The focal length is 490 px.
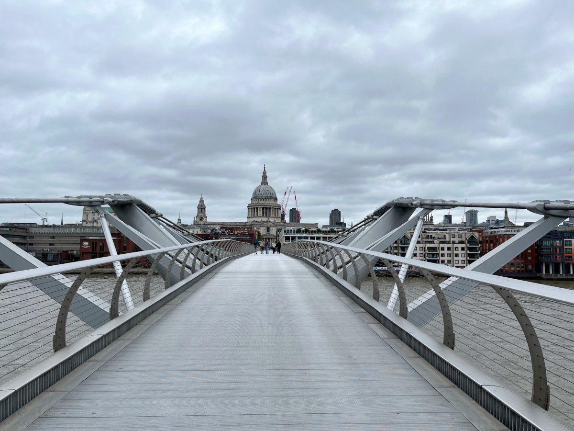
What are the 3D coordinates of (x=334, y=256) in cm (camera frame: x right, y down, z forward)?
(141, 123, 1458)

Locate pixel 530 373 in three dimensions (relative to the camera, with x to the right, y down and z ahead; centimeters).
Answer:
(797, 517, 1587)

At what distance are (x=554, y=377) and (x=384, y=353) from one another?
496 inches

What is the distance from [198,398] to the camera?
377 centimetres

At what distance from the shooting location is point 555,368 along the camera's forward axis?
52.1 feet

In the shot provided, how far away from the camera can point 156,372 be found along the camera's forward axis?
446 cm

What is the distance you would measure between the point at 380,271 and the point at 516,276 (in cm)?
4317

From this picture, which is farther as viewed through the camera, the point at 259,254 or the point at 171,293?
the point at 259,254

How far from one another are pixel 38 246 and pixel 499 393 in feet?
103

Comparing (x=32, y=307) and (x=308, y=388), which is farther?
(x=32, y=307)

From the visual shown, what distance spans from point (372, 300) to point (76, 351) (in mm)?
4956

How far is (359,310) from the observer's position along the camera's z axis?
320 inches

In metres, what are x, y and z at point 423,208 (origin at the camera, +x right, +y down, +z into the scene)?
(5.01, -0.27, 17.86)

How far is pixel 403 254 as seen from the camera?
257 feet

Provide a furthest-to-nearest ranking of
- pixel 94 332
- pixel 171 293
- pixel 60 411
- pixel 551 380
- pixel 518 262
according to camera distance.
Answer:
pixel 518 262 > pixel 551 380 > pixel 171 293 > pixel 94 332 > pixel 60 411

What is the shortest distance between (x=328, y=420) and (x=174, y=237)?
1830 centimetres

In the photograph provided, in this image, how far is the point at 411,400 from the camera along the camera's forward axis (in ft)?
12.3

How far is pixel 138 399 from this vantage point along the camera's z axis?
3.77 meters

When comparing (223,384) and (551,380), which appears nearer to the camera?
(223,384)

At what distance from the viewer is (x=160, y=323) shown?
684 cm

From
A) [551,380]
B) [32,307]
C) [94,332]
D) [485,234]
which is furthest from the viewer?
[485,234]

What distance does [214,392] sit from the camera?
3926mm

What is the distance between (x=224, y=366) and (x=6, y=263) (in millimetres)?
6441
